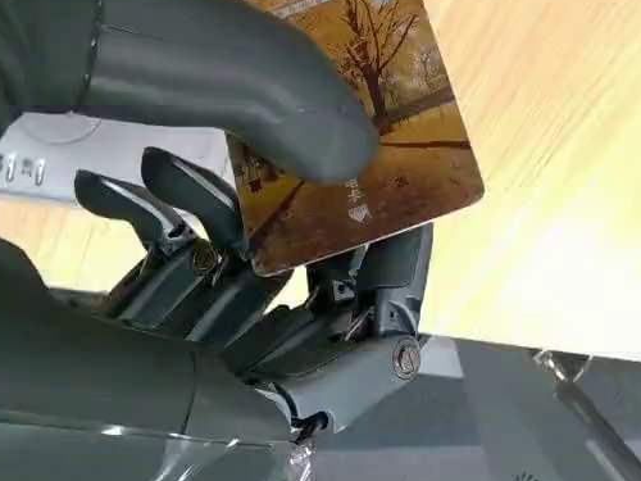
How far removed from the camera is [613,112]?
0.950 ft

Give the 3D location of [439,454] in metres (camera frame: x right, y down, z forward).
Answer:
(0.458, 0.822, 2.102)

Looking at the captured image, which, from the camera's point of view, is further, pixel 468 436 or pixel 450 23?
pixel 468 436

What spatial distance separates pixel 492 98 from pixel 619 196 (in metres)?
0.137

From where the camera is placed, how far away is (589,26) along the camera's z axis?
25.0 cm

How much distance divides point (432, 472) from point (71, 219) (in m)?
2.229

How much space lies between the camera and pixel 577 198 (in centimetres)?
32.3

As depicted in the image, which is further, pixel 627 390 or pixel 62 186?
pixel 627 390

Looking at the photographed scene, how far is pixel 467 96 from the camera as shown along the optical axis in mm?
253

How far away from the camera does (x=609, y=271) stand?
14.93 inches

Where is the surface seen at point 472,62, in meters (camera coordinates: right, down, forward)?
(0.068, -0.080, 0.241)

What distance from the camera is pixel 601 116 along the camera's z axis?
289 mm

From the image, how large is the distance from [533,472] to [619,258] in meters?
1.046

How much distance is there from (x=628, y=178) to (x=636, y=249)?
7.3cm

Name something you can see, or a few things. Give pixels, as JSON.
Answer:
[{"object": "card", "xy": [409, 141]}]

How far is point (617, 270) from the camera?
0.382 m

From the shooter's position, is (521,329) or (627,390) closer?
(521,329)

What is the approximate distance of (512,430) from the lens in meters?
1.314
